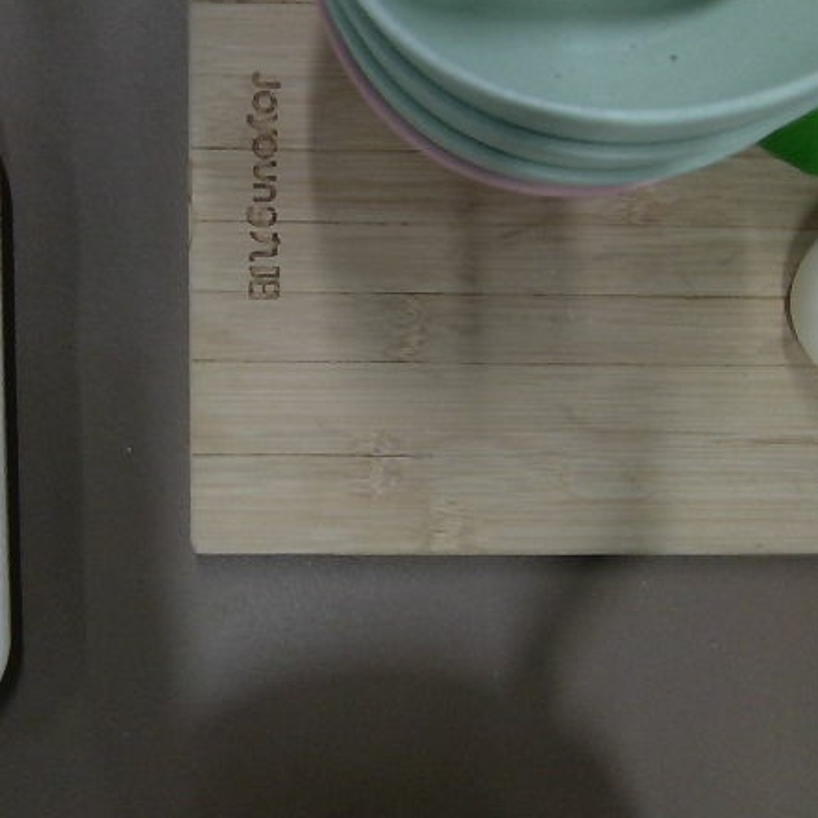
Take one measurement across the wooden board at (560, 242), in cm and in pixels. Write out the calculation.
Real size ≈ 20.1 cm
Edges: (193, 242), (809, 242)
Size in the image = 809 − 193 = 616 px
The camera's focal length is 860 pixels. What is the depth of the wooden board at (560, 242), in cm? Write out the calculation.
Depth = focal length × real size / size in the image = 860 × 20.1 / 616 = 28.1 cm
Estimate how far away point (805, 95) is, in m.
0.16
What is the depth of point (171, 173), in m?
0.29
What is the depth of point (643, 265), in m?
0.28
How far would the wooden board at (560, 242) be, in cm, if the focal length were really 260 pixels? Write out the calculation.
Depth = focal length × real size / size in the image = 260 × 20.1 / 616 = 8.5 cm
